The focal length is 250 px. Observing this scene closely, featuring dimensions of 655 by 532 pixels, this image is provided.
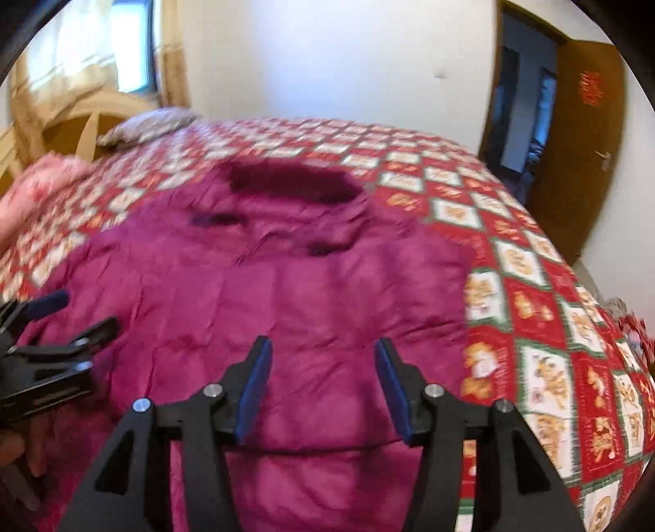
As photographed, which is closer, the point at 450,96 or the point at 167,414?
the point at 167,414

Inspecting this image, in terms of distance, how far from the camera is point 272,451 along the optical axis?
11.2 cm

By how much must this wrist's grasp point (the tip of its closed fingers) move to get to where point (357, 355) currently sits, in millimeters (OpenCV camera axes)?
(24, 13, 29)

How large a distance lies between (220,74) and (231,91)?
223mm

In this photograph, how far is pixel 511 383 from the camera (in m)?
0.151

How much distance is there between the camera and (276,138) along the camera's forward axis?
0.725 m

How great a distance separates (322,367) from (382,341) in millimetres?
55

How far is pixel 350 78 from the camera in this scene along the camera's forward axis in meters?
1.492

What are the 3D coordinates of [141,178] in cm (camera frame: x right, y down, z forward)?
(-48.5, -27.4, 51.5)

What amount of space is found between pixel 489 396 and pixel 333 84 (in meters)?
2.161

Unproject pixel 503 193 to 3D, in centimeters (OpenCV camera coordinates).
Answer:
(45.4, -21.2, 47.1)

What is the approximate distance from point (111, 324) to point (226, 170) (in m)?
0.268

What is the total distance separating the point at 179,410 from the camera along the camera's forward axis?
66mm

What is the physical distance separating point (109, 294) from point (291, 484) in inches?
9.31

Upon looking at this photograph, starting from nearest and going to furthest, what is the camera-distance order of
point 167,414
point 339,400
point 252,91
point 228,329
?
point 167,414 < point 339,400 < point 228,329 < point 252,91

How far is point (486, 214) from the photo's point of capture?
369 millimetres

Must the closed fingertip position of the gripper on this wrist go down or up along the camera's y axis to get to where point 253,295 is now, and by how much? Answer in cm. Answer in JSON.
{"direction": "up", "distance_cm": 2.4}

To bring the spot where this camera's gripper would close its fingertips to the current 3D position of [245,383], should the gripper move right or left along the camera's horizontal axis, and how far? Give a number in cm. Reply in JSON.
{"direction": "left", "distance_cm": 2.8}

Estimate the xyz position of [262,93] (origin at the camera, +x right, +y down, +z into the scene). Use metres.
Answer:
(-0.492, -1.587, 1.664)

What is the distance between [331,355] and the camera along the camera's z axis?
15.4 cm

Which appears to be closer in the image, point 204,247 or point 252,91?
point 204,247

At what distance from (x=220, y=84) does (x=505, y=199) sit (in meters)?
2.361

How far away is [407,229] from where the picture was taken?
273 millimetres

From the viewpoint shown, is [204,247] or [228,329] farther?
[204,247]

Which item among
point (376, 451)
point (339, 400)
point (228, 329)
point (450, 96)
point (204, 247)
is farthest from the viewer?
point (450, 96)

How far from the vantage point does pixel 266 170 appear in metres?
0.324

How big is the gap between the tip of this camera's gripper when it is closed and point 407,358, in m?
0.057
